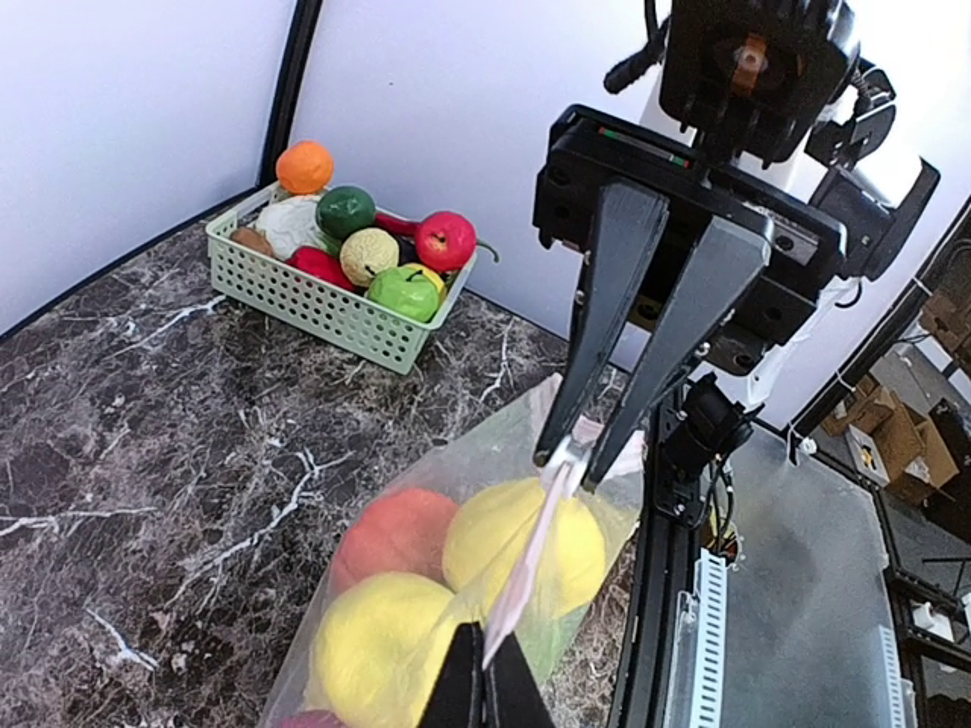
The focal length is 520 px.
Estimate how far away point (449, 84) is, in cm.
67.0
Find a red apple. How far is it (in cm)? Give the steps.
Pixel: (446, 235)
Edge pixels: (418, 227), (471, 254)
Size in the image = √((471 - 418)² + (254 - 227)²) = 59 px
Real size ≈ 7.2 cm
Distance = focal length × real size / size in the image = 520 × 7.2 / 59 = 63.5 cm
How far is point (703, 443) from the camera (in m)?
0.58
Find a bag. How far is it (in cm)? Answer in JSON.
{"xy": [352, 668], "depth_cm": 17.3}
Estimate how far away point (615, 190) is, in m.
0.14
